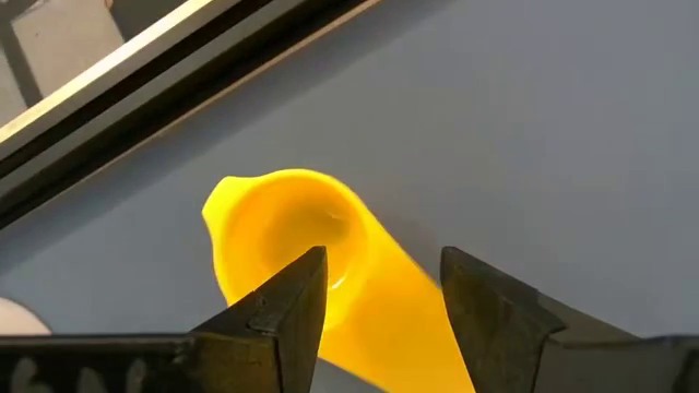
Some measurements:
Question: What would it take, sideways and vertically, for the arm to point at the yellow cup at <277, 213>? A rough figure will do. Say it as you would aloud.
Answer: Four centimetres left, one centimetre up.

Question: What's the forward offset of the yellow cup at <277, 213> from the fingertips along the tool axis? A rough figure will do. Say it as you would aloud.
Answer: Two centimetres.

